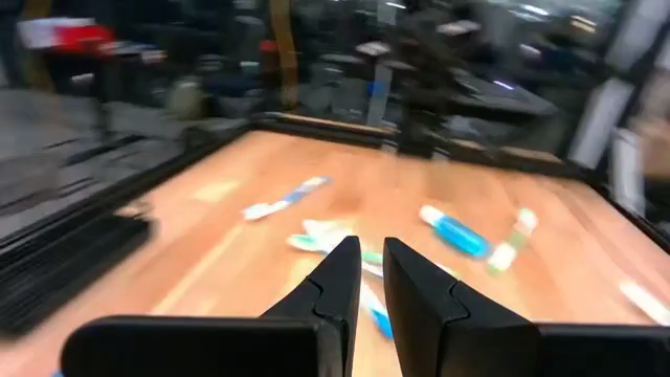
the blue bottle located at (452, 230) lateral position vs fingertips ... right 0.13 m
the white cap located at (431, 214) left or right of hand ... right
forward reach from the jaw tips to the blue bottle located at (452, 230) ... 0.29 m
remaining fingertip advance to the white cap located at (431, 214) ... 0.33 m
